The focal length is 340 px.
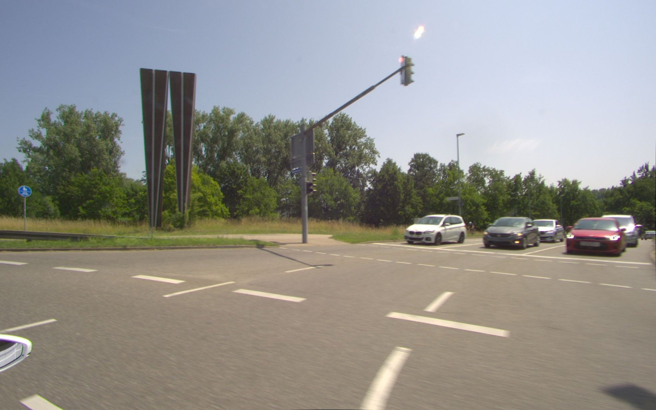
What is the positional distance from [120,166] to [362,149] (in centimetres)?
5585

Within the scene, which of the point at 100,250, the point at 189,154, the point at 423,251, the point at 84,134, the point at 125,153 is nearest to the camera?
the point at 100,250

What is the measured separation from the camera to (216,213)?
187ft

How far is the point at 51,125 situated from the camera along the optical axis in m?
65.6

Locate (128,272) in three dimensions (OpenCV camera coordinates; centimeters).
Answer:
(-474, 140, 797)

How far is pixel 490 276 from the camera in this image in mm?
7812

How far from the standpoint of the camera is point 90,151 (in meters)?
74.4

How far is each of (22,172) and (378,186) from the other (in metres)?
58.3

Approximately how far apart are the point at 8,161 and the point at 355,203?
56.9m

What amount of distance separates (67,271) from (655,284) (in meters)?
13.4

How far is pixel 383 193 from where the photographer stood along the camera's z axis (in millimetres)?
63653

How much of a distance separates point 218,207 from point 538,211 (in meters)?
68.3

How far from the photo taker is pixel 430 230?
55.6ft

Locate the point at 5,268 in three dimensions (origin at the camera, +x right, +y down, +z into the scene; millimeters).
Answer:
(-8051, 1381, 8377)

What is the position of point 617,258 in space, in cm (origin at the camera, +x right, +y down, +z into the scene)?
(1068, 166, 1237)

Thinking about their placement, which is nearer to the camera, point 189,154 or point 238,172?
point 189,154

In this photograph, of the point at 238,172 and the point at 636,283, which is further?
the point at 238,172

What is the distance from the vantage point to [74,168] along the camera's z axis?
66501 mm

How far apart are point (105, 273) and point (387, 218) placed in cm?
6795

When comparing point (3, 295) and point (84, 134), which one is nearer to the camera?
point (3, 295)

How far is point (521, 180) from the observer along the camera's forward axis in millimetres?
66161

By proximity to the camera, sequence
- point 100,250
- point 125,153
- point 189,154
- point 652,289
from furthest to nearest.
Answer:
point 125,153, point 189,154, point 100,250, point 652,289

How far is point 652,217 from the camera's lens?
77.6 m
